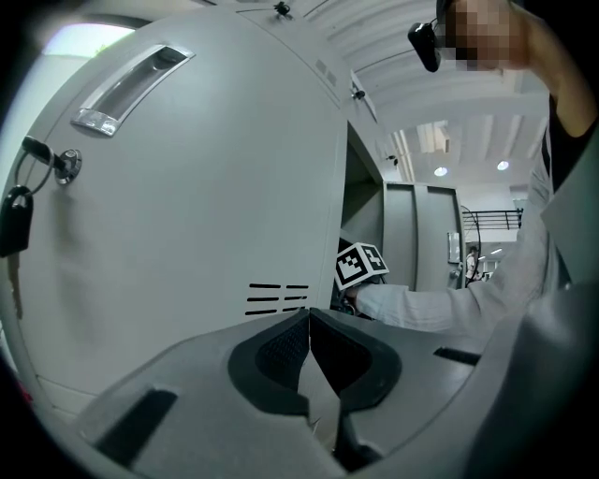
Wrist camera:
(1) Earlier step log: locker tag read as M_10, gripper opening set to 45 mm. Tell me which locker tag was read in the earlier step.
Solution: The locker tag was read as M_10.
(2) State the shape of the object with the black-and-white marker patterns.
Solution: Cube-like, with flat square faces
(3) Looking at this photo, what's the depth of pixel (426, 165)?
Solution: ~3439 millimeters
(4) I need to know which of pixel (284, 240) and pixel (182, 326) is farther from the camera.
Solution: Pixel (284, 240)
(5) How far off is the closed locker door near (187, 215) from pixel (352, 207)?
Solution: ~495 millimeters
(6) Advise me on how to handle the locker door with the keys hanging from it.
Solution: Pull it gently by its recessed handle and avoid knocking the keys hanging from the lock.
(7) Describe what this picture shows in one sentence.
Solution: A wide-angle view past a dark-tipped gripper shows pale metal lockers, one with keys hanging from its lock, while a person's sleeved arm reaches toward an open compartment beside a black-and-white marker block.
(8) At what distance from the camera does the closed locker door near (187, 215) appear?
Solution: ~70 millimeters
